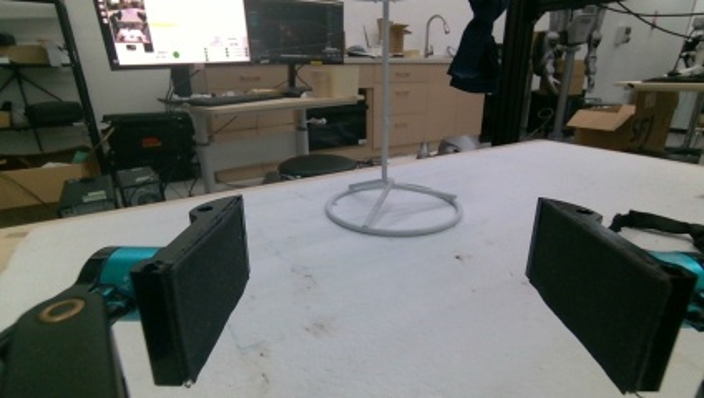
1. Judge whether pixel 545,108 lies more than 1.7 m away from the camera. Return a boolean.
true
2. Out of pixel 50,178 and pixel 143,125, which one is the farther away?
pixel 143,125
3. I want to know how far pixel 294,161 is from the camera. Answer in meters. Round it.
1.4 m
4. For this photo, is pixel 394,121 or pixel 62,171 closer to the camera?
pixel 62,171
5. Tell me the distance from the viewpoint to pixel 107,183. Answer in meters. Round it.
1.4 m
